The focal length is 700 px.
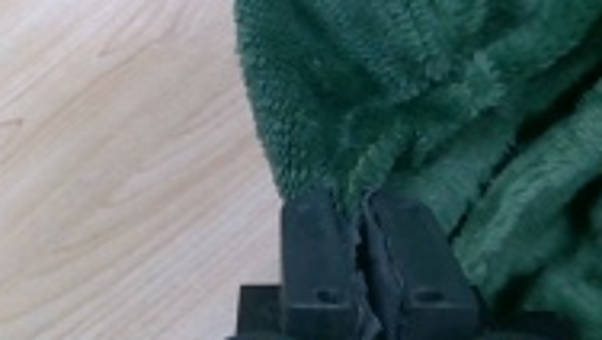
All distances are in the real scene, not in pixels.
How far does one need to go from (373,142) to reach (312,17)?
0.90 inches

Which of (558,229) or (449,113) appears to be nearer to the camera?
(449,113)

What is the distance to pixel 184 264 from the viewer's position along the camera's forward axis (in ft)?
0.71

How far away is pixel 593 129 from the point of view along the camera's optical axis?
149 mm

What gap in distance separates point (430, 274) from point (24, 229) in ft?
0.59

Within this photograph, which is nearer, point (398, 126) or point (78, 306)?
point (398, 126)

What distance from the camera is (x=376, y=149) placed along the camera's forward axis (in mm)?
114

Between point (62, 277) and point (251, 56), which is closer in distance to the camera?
point (251, 56)

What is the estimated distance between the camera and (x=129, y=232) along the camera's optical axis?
0.734 feet

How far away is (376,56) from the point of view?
109 mm

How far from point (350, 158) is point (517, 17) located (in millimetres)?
46

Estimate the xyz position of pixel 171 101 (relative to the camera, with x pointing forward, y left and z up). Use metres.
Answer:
(0.247, 0.046, 0.024)

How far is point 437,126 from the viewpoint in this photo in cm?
12.4

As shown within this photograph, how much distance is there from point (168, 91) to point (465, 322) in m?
0.19

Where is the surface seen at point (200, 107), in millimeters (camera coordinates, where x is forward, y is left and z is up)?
(244, 36, 22)

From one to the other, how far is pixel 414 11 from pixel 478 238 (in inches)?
2.18

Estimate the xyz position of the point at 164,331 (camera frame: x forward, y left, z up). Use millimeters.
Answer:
(207, 41, -49)

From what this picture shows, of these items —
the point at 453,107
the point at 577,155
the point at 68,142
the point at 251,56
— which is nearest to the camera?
the point at 251,56

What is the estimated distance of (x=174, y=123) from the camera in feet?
0.80

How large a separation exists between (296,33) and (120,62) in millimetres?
163

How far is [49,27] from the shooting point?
0.27 metres

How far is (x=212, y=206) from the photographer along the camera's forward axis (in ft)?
0.74

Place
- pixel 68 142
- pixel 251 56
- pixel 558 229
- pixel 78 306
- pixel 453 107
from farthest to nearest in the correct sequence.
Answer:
pixel 68 142 > pixel 78 306 > pixel 558 229 > pixel 453 107 > pixel 251 56
